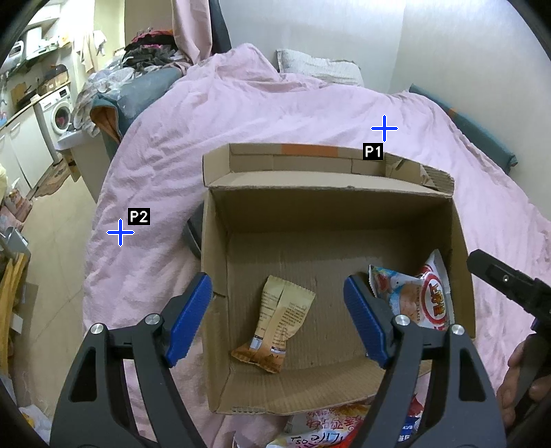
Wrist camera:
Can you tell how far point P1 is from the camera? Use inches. About 24.6 in.
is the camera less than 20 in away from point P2 Yes
